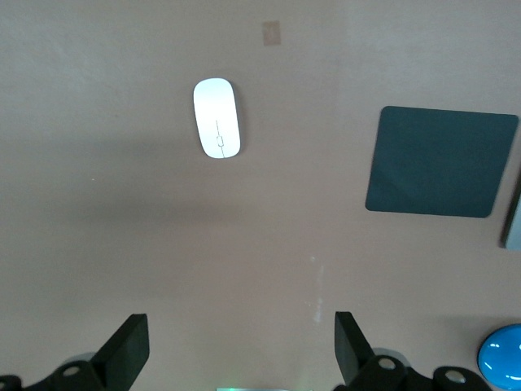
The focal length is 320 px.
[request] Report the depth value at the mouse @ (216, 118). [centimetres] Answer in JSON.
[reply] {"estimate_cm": 45.4}
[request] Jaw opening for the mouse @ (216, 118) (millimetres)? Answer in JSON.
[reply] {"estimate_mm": 62}
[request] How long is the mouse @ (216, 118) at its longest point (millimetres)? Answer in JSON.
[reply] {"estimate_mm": 114}
